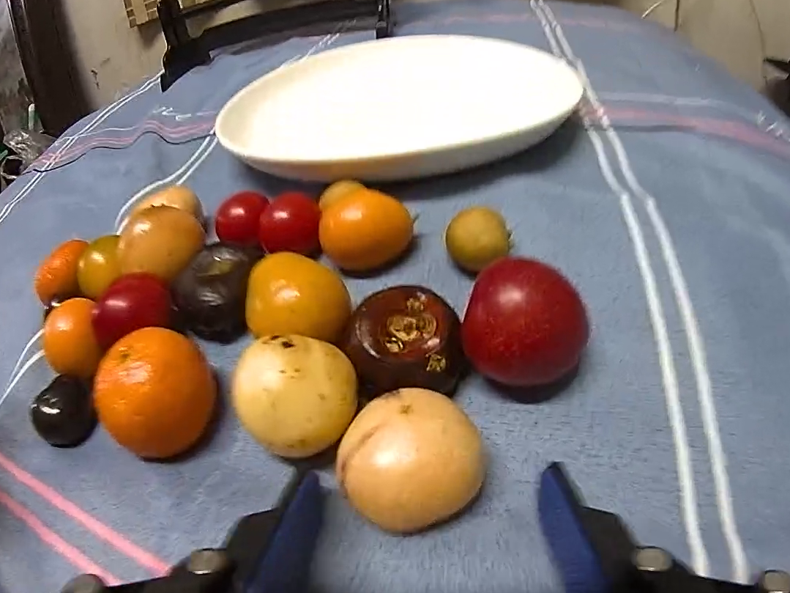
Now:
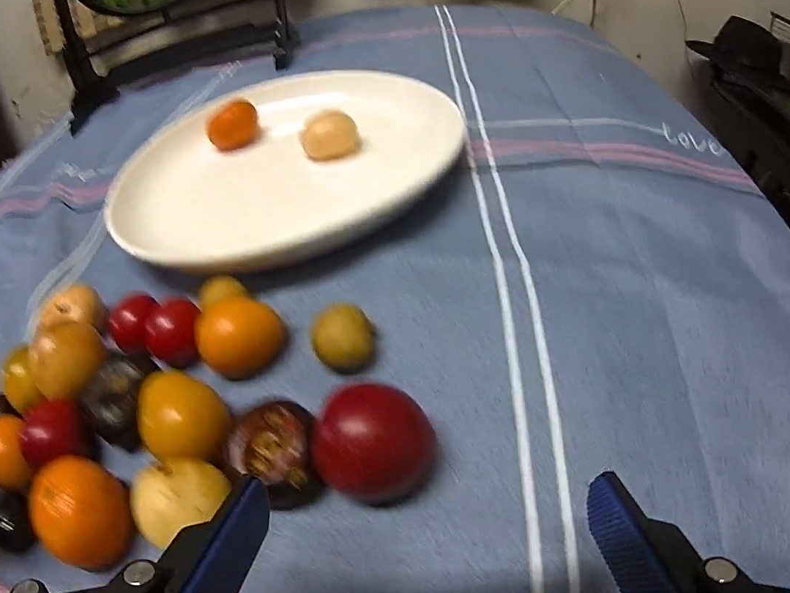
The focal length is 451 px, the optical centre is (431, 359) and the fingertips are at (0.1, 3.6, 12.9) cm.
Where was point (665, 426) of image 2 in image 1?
[788, 356]
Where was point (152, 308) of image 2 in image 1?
[265, 205]
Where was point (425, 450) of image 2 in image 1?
[581, 340]
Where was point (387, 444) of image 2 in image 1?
[547, 324]
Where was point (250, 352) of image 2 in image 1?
[377, 244]
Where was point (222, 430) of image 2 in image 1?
[347, 314]
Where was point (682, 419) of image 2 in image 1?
out of view
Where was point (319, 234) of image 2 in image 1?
[448, 150]
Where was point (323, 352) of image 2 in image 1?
[459, 247]
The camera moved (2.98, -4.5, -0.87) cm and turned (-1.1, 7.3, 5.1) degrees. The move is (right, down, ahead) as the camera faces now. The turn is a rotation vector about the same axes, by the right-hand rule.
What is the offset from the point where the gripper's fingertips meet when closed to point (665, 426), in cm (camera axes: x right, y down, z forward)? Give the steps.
Same point in image 1: (788, 356)
Lens distortion: too large to triangulate
Depth ≈ 17.0 cm
Right of the camera ≈ 9.9 cm
Down from the camera ≈ 2.8 cm
Offset = (right, down, depth) − fingertips = (9.9, 2.8, 17.0) − (0.1, 3.6, 12.9) = (9.8, -0.8, 4.1) cm
Between the fingers? no
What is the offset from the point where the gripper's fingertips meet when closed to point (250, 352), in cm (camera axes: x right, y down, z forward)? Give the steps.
Same point in image 1: (377, 244)
Lens distortion: small
Corrected for the turn = (377, 244) rotated by (1.1, -7.3, -5.1) degrees = (306, 240)
Disparity in y = 240 − 352 = -112 px
Pixels from centre = 240 − 359 = -119 px
Depth = (focal length × move down − pixels from centre × move ahead) / disparity = (451 × (-4.5) − (-119) × (-0.87)) / (-112) = (-2029.5 − 103.53) / (-112) = -2133.03 / (-112) = 19.0 cm
Right of the camera ≈ -8.1 cm
Down from the camera ≈ -0.3 cm
Offset = (right, down, depth) − fingertips = (-8.1, -0.3, 19.0) − (0.1, 3.6, 12.9) = (-8.2, -3.9, 6.1) cm
Between the fingers? no
